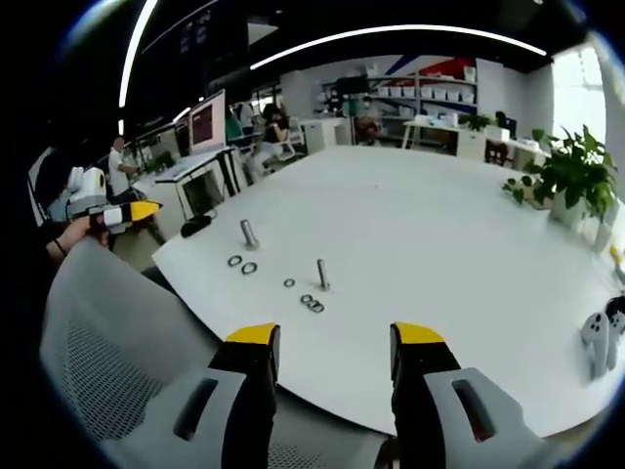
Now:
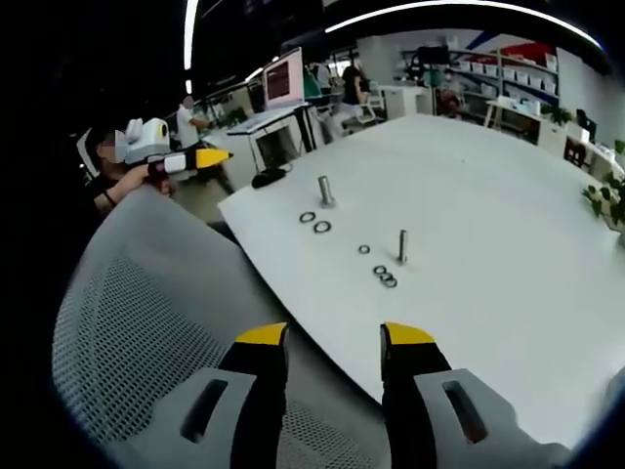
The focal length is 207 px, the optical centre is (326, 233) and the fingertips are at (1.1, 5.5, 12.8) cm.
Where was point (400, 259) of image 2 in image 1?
[323, 286]
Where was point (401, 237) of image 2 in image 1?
[319, 266]
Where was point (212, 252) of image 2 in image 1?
[153, 302]
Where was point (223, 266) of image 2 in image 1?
[164, 315]
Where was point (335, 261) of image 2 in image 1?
[264, 297]
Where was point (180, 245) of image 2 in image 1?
[125, 296]
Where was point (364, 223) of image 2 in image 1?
[287, 258]
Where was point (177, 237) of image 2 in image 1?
[121, 289]
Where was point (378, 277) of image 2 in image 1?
[306, 305]
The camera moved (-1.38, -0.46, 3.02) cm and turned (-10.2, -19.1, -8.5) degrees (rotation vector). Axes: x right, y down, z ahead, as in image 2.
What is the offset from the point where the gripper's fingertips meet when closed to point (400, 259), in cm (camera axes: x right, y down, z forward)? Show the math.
In image 1: (323, 286)
Lens distortion: too large to triangulate
Depth ≈ 28.5 cm
Right of the camera ≈ 10.8 cm
Down from the camera ≈ 3.8 cm
Offset = (right, down, depth) - fingertips = (10.8, 3.8, 28.5) - (1.1, 5.5, 12.8) = (9.7, -1.7, 15.7) cm
Between the fingers? no
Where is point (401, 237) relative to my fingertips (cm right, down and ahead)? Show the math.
In image 1: (319, 266)
Lens distortion: too large to triangulate
Depth ≈ 25.6 cm
Right of the camera ≈ 9.8 cm
Down from the camera ≈ 0.6 cm
Offset = (right, down, depth) - fingertips = (9.8, 0.6, 25.6) - (1.1, 5.5, 12.8) = (8.7, -4.9, 12.8) cm
Between the fingers? no
